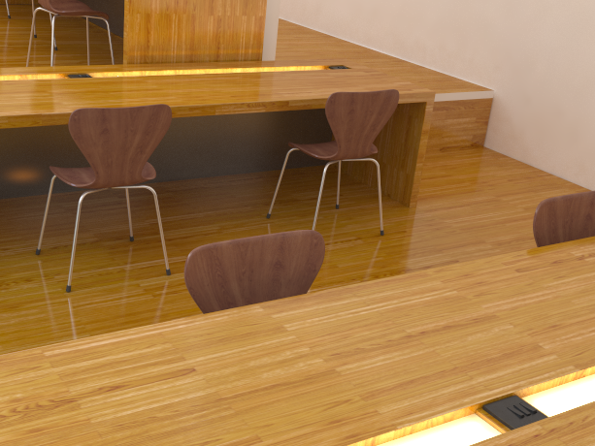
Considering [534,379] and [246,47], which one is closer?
[534,379]

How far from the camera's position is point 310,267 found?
215cm

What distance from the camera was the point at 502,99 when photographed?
555 centimetres

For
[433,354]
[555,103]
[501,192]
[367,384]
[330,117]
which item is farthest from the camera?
[555,103]

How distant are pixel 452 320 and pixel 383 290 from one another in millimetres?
192

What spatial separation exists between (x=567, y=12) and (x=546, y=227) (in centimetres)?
289

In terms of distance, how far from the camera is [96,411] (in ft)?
4.87

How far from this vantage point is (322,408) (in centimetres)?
157

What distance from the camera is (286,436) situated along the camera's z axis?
1475 millimetres

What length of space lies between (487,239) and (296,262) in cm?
219

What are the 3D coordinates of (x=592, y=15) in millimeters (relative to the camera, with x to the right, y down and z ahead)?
(1663, -1167, 4917)

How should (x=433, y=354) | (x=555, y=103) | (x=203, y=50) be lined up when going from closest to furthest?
(x=433, y=354)
(x=203, y=50)
(x=555, y=103)

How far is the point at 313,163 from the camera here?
4926 mm

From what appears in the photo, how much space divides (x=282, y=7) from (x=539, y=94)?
293 centimetres

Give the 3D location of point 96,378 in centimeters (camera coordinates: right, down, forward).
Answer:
(-37, 29, 158)

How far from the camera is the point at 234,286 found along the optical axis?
205cm

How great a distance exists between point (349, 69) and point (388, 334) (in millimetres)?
2894

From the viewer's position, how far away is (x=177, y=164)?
14.5 ft

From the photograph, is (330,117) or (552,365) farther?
(330,117)

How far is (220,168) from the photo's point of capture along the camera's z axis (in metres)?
4.59

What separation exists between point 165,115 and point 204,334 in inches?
60.9

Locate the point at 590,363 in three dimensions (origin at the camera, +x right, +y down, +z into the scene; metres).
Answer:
(0.62, 0.30, 1.83)

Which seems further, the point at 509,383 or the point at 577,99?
the point at 577,99
